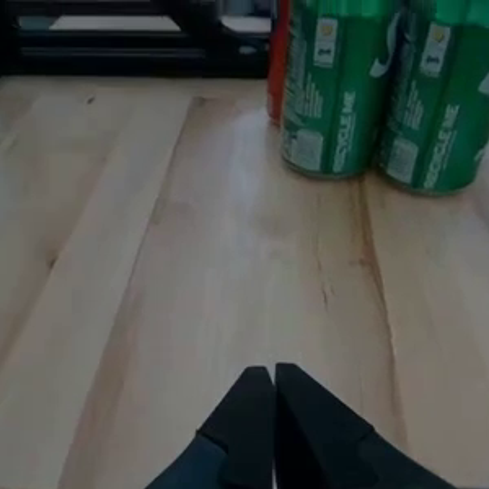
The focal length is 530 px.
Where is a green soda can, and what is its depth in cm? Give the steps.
Pixel: (341, 30)
Endpoints: (286, 83), (387, 91)
Size in pixels = sqrt((387 - 286)^2 + (91 - 83)^2) = 101 px
Physical size ≈ 6.1 cm
Distance = focal length * physical size / size in pixels = 530 * 6.1 / 101 = 32.0 cm
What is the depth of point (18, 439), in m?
0.224
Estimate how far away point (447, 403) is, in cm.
23.1
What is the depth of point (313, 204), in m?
0.343
